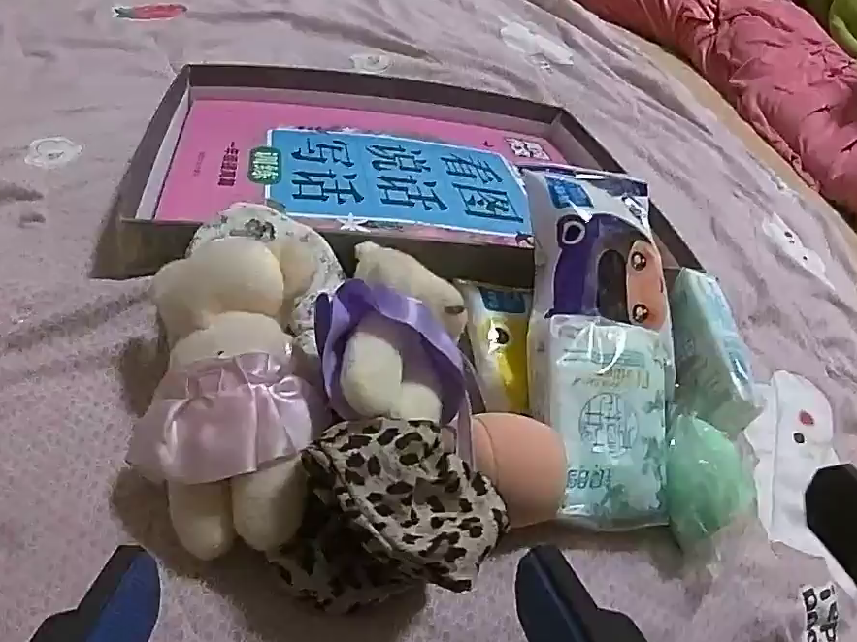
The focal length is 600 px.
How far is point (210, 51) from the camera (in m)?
0.453
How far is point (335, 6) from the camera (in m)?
0.568
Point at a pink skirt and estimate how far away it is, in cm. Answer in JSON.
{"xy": [223, 399], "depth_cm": 17.6}
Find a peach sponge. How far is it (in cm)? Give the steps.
Location: (519, 466)
Opposite edges: (509, 413), (537, 524)
Apparent size = √((537 - 509)² + (524 - 413)²) = 114 px
True size ≈ 4.0 cm
Depth = focal length × true size / apparent size = 600 × 4.0 / 114 = 21.1 cm
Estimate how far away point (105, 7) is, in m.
0.500
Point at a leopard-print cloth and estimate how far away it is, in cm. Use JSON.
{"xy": [388, 525], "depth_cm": 15.0}
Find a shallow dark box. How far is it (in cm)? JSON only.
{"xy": [155, 146], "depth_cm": 31.2}
